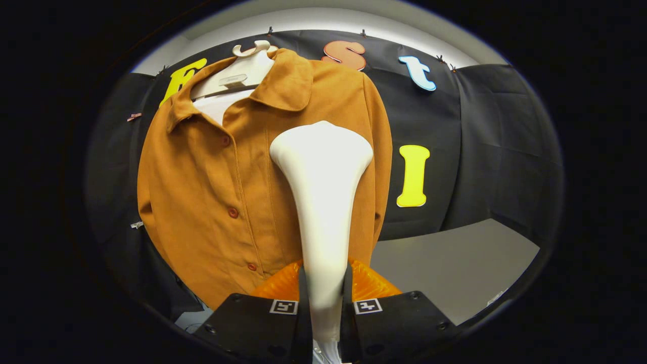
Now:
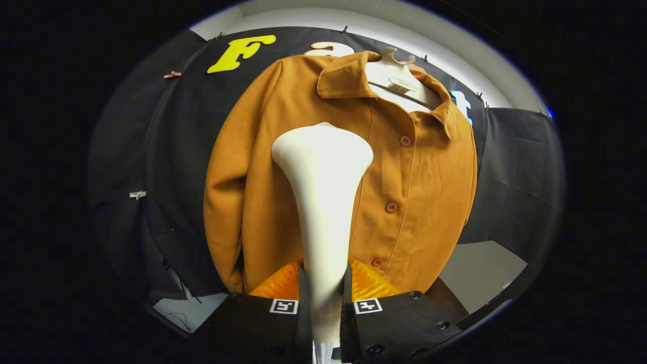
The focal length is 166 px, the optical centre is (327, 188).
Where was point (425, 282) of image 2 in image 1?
hidden
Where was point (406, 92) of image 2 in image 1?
[244, 83]
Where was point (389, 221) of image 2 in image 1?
[236, 226]
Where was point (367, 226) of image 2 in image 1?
[221, 231]
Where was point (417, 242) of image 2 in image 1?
[286, 248]
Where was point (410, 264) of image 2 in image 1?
hidden
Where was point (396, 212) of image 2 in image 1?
[238, 217]
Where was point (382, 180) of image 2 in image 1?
[212, 188]
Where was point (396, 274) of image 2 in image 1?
hidden
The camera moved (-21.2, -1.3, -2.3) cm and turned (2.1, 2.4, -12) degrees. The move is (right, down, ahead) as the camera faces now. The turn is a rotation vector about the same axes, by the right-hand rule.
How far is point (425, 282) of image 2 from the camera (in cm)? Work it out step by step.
Same point in image 1: hidden, so can't triangulate
Depth ≈ 22.0 cm
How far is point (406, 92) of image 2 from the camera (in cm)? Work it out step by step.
Same point in image 1: (244, 83)
Lens distortion: too large to triangulate
Depth ≈ 19.1 cm
